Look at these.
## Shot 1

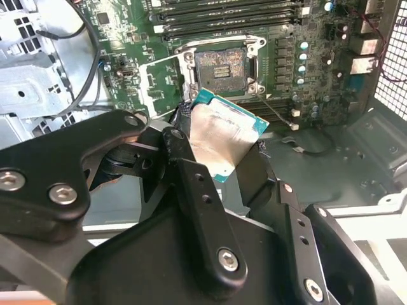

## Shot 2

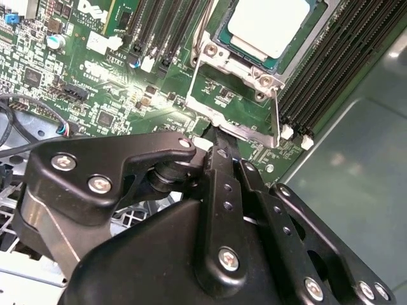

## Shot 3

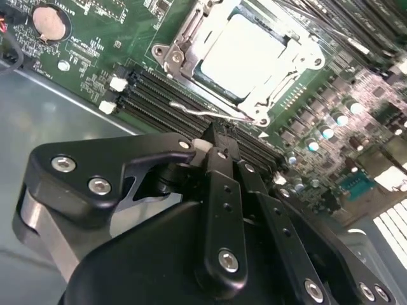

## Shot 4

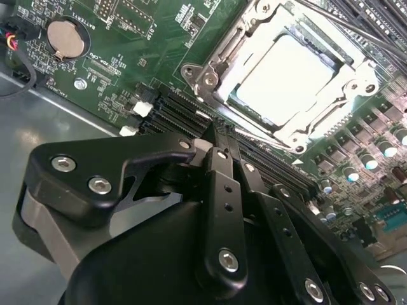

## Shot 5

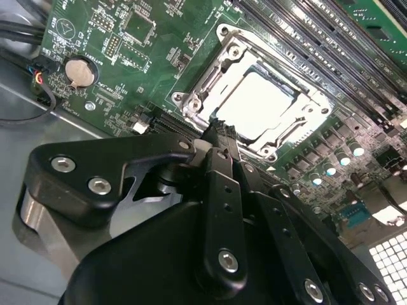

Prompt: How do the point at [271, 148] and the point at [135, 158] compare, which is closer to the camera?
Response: the point at [135, 158]

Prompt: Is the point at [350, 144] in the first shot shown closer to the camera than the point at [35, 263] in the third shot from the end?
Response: nope

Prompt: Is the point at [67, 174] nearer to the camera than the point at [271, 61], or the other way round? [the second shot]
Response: the point at [67, 174]

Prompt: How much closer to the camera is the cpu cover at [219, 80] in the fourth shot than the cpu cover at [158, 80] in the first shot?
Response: 16.0 cm

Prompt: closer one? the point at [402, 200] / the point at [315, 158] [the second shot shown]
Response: the point at [402, 200]

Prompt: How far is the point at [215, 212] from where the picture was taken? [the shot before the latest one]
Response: approximately 7.7 cm

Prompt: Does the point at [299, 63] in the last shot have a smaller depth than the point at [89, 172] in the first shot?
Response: nope

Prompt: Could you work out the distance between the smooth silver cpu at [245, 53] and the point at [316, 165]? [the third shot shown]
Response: approximately 12.0 cm

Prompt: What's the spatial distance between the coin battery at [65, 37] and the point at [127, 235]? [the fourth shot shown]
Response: approximately 12.4 cm

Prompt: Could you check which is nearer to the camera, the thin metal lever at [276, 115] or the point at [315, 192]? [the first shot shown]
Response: the point at [315, 192]

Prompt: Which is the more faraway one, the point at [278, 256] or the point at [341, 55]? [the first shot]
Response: the point at [341, 55]

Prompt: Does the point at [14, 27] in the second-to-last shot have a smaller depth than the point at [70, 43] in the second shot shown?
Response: yep

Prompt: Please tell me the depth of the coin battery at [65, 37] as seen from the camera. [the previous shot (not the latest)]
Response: approximately 13.7 cm

